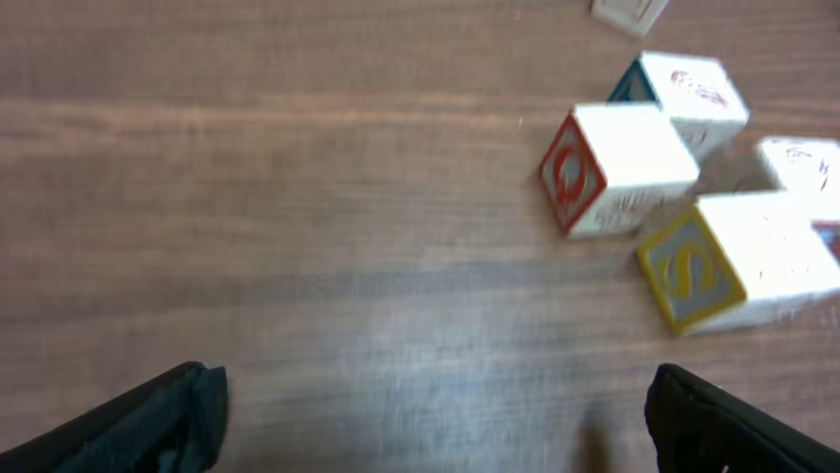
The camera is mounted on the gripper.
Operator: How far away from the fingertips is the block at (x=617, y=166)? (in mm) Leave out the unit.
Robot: 81
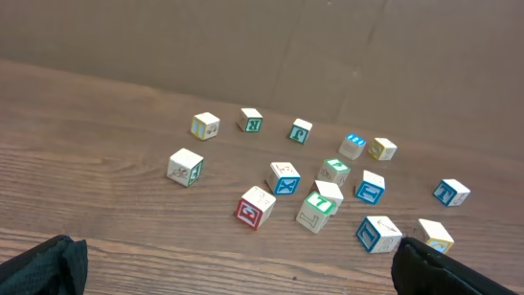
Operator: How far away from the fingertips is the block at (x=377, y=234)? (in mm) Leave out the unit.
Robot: 300
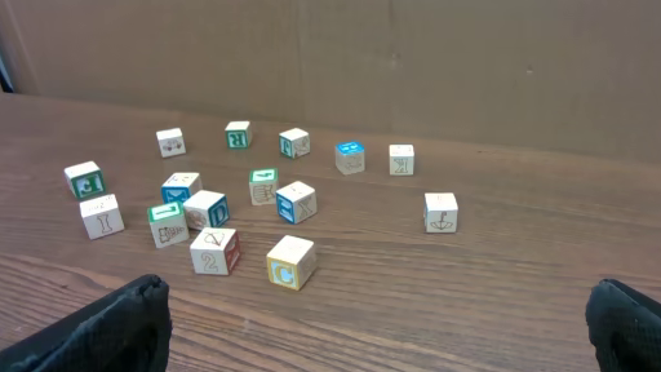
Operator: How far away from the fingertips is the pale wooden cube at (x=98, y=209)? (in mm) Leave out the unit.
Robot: 418
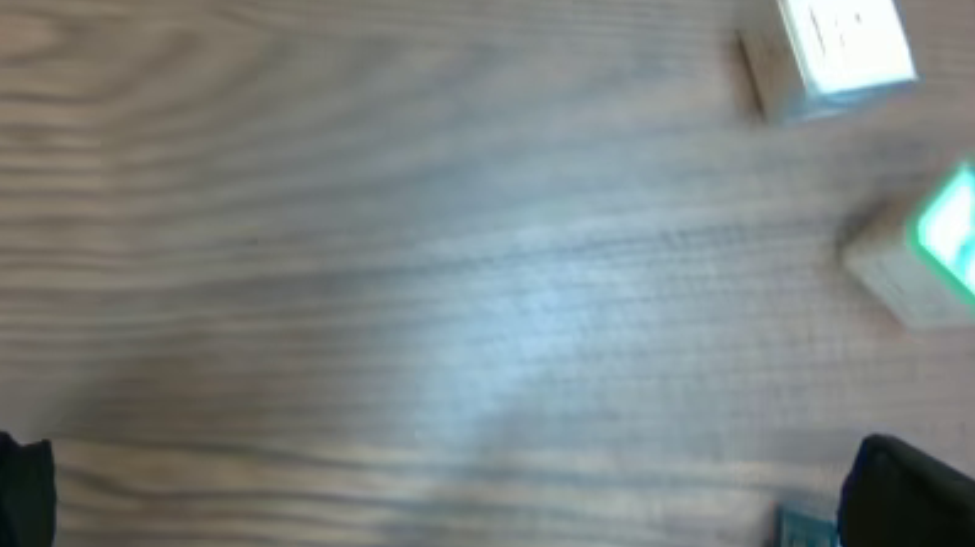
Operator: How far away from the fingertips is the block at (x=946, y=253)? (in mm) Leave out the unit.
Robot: 179
